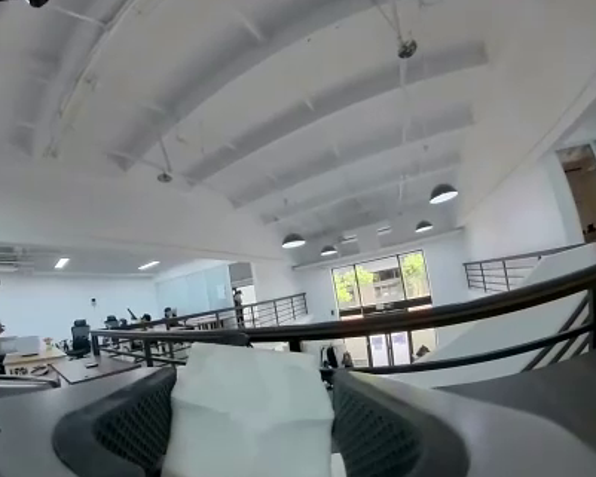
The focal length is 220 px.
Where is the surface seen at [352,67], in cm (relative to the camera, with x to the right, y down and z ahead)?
(83.2, -237.5, 283.3)

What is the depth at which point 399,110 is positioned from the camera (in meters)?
3.765

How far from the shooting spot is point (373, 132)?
433.9 cm

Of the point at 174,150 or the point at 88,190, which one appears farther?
the point at 174,150

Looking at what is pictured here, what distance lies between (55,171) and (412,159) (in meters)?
6.898

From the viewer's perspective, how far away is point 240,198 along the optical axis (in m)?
5.719

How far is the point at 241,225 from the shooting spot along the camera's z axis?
5897 mm

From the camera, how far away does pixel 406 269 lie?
6897 mm

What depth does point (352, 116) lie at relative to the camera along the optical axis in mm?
3781

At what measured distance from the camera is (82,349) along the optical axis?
343.3 centimetres

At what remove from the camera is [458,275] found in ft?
21.090

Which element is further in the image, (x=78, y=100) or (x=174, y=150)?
(x=174, y=150)

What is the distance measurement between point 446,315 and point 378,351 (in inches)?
355.28

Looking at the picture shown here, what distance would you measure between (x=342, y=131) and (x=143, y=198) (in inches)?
151.77

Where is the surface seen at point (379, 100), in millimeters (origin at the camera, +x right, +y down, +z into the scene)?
(1386, -2263, 3465)

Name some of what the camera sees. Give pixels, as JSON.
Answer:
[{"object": "folded white tissue", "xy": [244, 465]}]

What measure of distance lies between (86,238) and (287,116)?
3.665 metres

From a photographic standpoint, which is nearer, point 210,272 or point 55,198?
point 55,198
